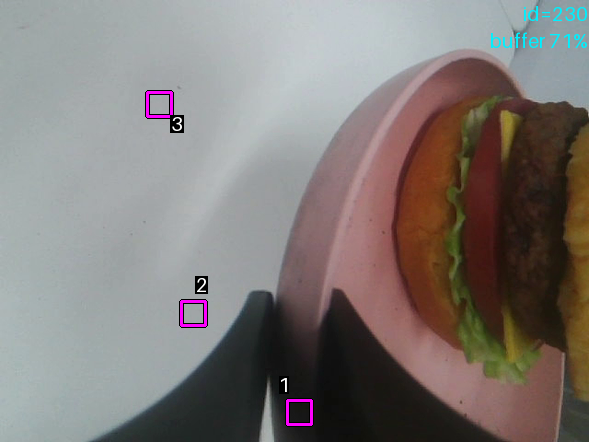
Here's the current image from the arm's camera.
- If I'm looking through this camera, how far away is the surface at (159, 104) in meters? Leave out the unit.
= 0.274
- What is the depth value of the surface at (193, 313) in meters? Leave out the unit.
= 0.293
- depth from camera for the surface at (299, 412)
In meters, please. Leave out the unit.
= 0.099
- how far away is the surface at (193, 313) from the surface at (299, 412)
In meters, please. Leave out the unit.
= 0.206
